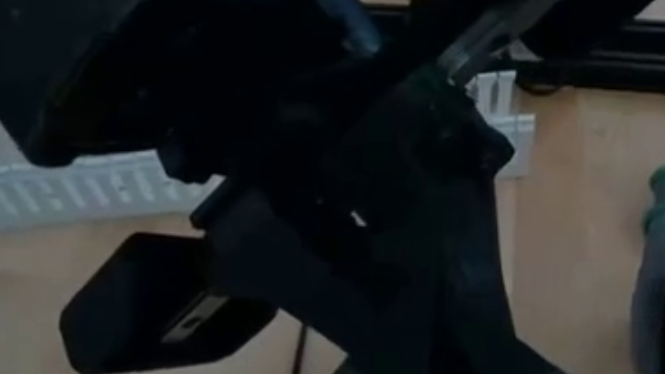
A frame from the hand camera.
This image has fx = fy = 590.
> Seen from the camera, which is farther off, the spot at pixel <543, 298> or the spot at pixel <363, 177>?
the spot at pixel <543, 298>
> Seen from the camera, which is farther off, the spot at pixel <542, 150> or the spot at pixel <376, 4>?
the spot at pixel <376, 4>
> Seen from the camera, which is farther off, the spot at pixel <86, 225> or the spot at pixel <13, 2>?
the spot at pixel <86, 225>
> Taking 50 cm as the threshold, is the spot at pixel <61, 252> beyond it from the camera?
no
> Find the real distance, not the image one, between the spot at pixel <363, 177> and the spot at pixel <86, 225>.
29.6 cm
